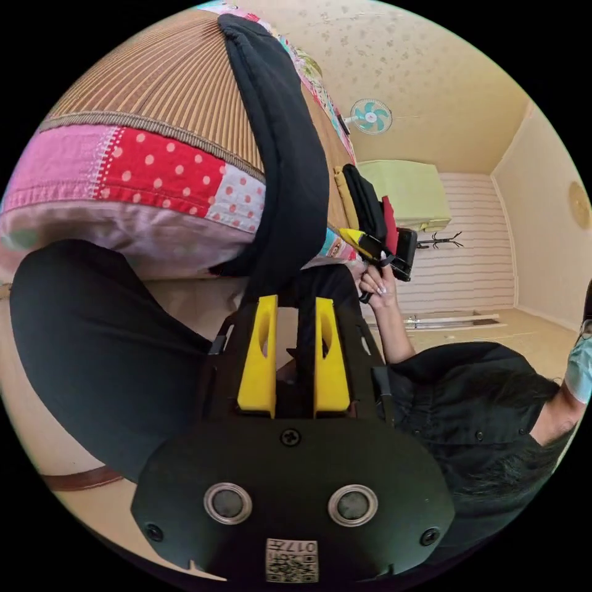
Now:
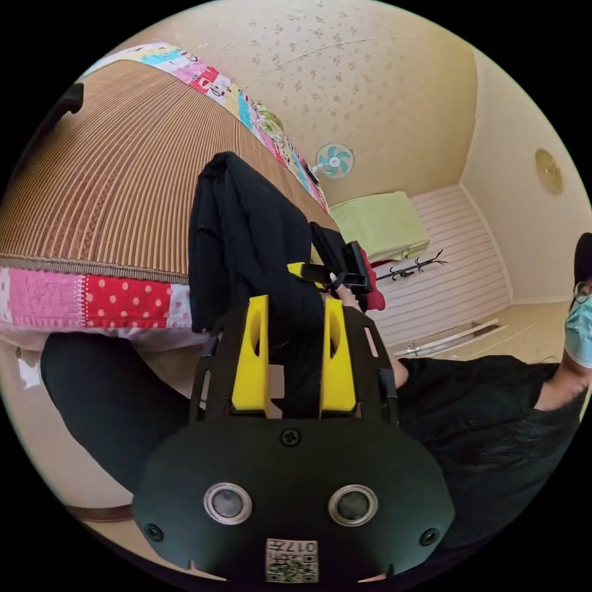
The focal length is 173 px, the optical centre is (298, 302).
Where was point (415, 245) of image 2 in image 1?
[435, 220]
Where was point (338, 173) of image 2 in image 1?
[373, 129]
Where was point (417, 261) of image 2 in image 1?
[434, 236]
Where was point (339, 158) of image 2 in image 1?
[376, 115]
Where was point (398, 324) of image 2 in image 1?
[403, 294]
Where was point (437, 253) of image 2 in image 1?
[455, 234]
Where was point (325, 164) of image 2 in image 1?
[360, 118]
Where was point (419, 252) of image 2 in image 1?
[438, 228]
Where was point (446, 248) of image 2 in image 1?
[464, 232]
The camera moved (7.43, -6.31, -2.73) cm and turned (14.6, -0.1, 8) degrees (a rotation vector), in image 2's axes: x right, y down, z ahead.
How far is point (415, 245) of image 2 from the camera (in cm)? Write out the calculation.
In image 1: (435, 220)
Lens distortion: too large to triangulate
Depth ≈ 179.1 cm
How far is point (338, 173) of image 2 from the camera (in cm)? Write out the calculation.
In image 1: (373, 129)
Lens distortion: too large to triangulate
Depth ≈ 127.3 cm
